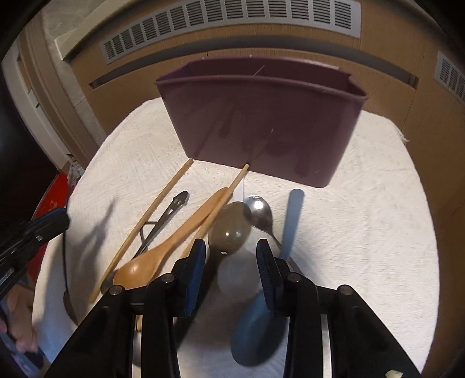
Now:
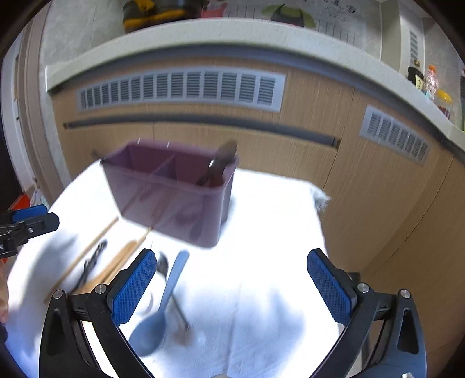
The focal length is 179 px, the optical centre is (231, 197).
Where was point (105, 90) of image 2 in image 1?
[137, 31]
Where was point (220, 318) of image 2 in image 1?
[351, 282]
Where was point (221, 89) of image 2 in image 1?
[291, 7]
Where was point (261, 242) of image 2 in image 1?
[373, 179]
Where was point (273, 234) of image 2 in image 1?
[381, 171]
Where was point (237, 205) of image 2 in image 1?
hidden
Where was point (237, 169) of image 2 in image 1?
hidden
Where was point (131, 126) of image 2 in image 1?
[178, 60]
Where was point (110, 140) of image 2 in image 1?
[151, 82]
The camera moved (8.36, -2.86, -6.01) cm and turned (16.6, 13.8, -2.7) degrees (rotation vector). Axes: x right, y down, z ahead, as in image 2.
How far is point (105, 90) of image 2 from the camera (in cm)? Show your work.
Same point in image 1: (137, 31)
Lens distortion: too large to triangulate
Depth ≈ 32.8 cm
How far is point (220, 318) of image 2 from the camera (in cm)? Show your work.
Same point in image 1: (351, 282)
Lens distortion: too large to triangulate
Depth ≈ 16.9 cm
